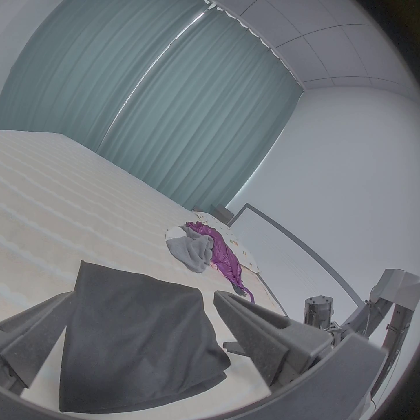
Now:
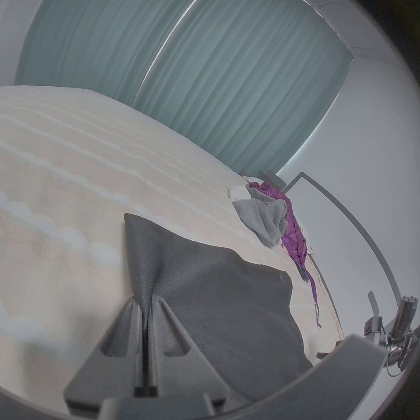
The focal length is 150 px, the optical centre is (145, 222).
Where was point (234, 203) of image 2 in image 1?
[167, 241]
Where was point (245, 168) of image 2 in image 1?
[198, 203]
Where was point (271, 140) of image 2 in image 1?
[220, 178]
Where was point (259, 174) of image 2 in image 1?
[211, 208]
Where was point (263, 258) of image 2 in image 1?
[183, 280]
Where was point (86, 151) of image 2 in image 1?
[58, 213]
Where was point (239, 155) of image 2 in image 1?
[192, 193]
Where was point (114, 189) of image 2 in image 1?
[76, 240]
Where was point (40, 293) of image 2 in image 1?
[42, 292]
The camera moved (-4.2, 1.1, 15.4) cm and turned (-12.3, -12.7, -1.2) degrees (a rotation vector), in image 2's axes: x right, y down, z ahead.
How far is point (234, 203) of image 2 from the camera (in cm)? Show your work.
Match in image 1: (167, 241)
Lens distortion: too large to triangulate
Depth by eye ≈ 38.9 cm
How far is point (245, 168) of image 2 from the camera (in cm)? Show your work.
Match in image 1: (198, 203)
Lens distortion: too large to triangulate
Depth by eye ≈ 143.6 cm
